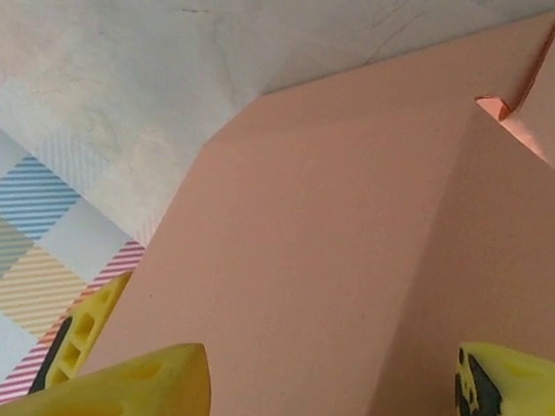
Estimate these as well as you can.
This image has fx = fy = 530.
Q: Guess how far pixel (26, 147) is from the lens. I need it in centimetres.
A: 67
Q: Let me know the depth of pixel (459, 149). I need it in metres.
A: 0.11
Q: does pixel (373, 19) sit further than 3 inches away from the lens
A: yep
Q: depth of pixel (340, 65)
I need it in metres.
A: 0.20
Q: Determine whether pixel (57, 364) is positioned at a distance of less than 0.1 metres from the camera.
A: nope
